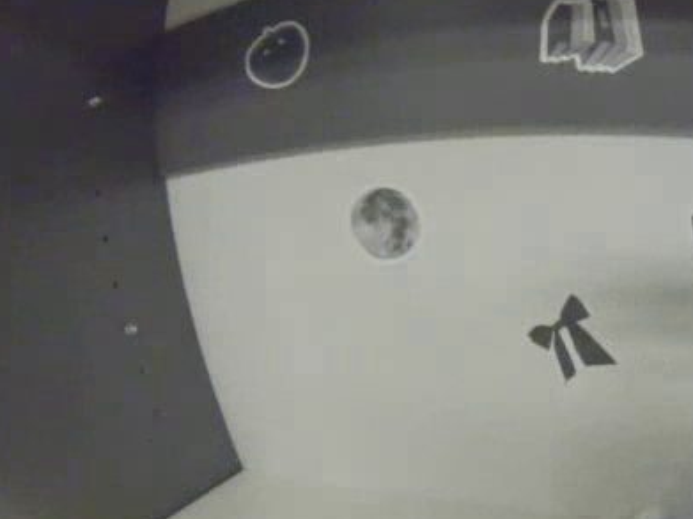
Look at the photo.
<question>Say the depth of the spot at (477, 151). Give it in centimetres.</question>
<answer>26 centimetres</answer>
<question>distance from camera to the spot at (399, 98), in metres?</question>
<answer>0.27 metres</answer>
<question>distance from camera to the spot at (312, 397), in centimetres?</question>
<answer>35 centimetres</answer>
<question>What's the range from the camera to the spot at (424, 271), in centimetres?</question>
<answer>28 centimetres</answer>
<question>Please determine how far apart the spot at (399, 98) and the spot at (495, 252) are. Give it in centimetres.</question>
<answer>10 centimetres</answer>
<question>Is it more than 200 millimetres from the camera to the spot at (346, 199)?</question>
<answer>Yes</answer>
